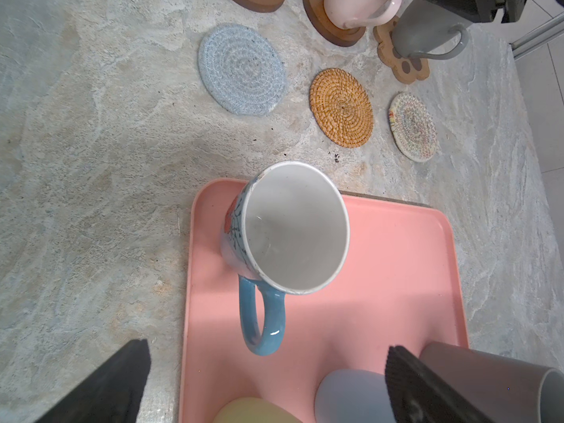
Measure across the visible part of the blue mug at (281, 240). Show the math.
Real size: about 11.0 cm
Opposite edges: (238, 295), (330, 180)
Apparent size = sqrt((330 - 238)^2 + (295 - 180)^2) = 147 px
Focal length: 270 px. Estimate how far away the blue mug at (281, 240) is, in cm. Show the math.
Distance from the camera = focal length * real size / apparent size = 270 * 11.0 / 147 = 20.2 cm
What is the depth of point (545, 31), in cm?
65.5
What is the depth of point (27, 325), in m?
0.189
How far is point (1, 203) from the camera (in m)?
0.196
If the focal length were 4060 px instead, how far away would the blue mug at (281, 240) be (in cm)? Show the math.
Distance from the camera = focal length * real size / apparent size = 4060 * 11.0 / 147 = 303.8 cm
